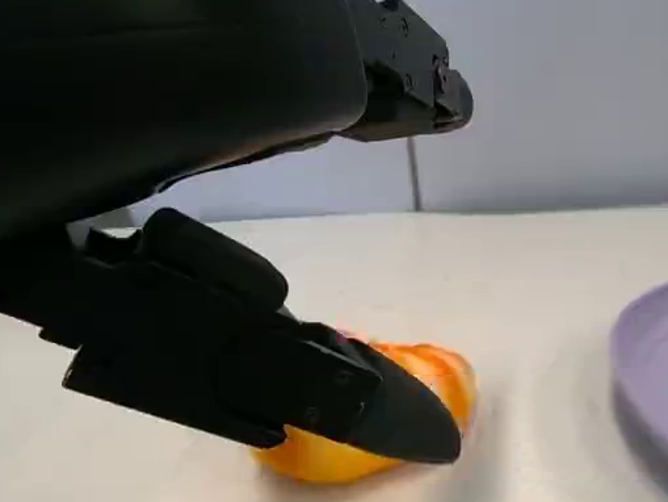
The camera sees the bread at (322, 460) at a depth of twenty-one centimetres.
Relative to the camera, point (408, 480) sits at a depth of twenty-one centimetres.
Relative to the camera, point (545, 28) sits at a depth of forty-four centimetres.
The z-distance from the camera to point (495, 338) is thirty centimetres.
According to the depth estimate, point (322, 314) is thirty-seven centimetres from the camera.
